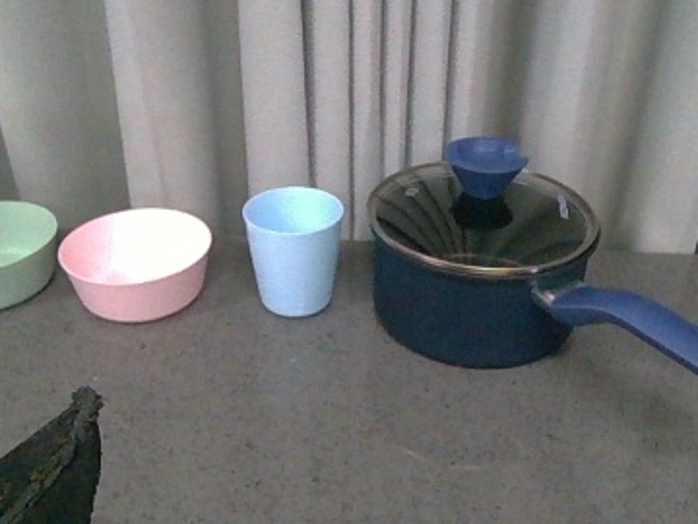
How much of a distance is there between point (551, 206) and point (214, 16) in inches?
12.30

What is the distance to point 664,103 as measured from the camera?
650 mm

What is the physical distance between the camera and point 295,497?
17.69 inches

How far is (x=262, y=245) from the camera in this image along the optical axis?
0.577 meters

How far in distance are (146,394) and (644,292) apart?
0.415m

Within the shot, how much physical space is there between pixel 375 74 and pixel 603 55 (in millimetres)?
187

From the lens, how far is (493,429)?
501 millimetres

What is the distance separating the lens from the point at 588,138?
26.15 inches

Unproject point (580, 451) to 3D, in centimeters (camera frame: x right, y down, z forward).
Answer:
(14.5, 11.9, 48.4)

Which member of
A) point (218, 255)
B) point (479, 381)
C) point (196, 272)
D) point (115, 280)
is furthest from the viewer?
point (218, 255)

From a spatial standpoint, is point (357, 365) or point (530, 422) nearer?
point (530, 422)

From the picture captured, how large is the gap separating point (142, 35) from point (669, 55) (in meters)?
0.427

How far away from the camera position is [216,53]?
0.650 m

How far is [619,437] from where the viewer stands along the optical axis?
0.494m

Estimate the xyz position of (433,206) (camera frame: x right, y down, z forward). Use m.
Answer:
(0.064, -0.042, 0.586)

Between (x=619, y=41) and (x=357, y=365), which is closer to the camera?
(x=357, y=365)

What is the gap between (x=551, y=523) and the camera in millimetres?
436

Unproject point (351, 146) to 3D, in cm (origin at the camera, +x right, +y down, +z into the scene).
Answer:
(0.3, -10.0, 66.7)

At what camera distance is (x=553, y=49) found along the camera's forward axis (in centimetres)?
63.0

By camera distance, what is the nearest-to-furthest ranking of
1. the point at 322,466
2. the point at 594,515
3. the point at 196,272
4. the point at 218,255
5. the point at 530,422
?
the point at 594,515 < the point at 322,466 < the point at 530,422 < the point at 196,272 < the point at 218,255

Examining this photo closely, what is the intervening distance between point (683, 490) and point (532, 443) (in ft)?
0.299

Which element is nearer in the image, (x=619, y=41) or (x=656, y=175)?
(x=619, y=41)

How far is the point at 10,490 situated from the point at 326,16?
1.843 feet
